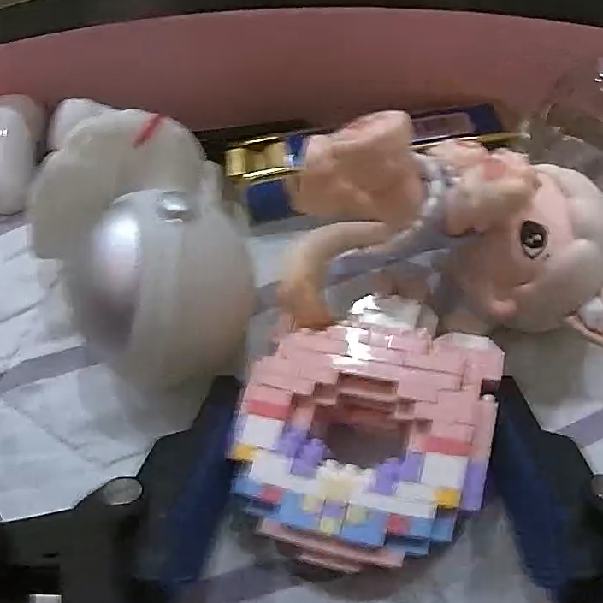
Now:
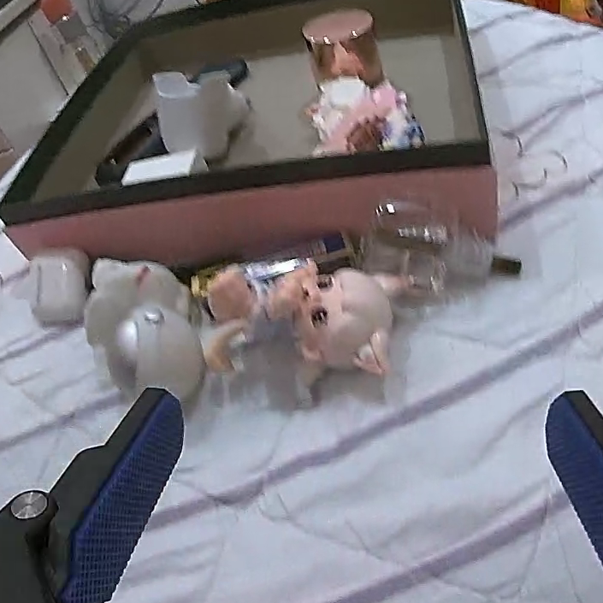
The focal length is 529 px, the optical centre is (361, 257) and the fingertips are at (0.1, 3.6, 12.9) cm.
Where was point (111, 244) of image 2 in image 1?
[95, 87]
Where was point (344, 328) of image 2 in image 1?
[575, 261]
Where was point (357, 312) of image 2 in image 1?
[591, 237]
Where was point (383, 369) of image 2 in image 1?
out of view
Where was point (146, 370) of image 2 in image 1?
[157, 312]
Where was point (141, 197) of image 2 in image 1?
[164, 6]
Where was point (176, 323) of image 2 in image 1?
[215, 223]
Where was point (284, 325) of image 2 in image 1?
[466, 243]
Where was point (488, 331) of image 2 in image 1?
out of view
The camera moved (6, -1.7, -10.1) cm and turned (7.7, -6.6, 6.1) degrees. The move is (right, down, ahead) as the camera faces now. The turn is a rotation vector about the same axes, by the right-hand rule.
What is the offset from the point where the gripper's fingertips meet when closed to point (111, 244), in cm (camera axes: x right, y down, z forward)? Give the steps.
In image 1: (95, 87)
Lens distortion: too large to triangulate
Depth ≈ 26.8 cm
Right of the camera ≈ -13.8 cm
Down from the camera ≈ -0.8 cm
From the fingertips = (right, down, depth) − fingertips = (-13.8, -0.8, 26.8) − (0.1, 3.6, 12.9) = (-13.9, -4.4, 13.9) cm
Would closing now pinch that exact spot? no
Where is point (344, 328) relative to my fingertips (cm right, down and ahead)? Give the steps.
In image 1: (575, 261)
Lens distortion: noticeable, but triangulation still works here
Corrected for the turn = (575, 261) rotated by (-7.7, 6.6, -6.1) degrees = (655, 307)
Disparity in x = 655 − 344 = 311 px
Pixels from centre = 655 − 361 = 294 px
Depth = (focal length × move right − pixels from centre × move ahead) ÷ disparity = (529 × 6 − 294 × (-10.1)) ÷ 311 = (3174 − (-2969.4)) ÷ 311 = 6143.4 ÷ 311 = 19.8 cm
Right of the camera = (x − centre x) × depth ÷ focal length = (344 − 361) × 19.8 ÷ 529 = -0.6 cm
Down from the camera = (y − centre y) × depth ÷ focal length = (328 − 257) × 19.8 ÷ 529 = 2.7 cm
From the fingertips = (right, down, depth) − fingertips = (-0.6, 2.7, 19.8) − (0.1, 3.6, 12.9) = (-0.7, -0.9, 6.9) cm
Would closing now pinch that exact spot? no
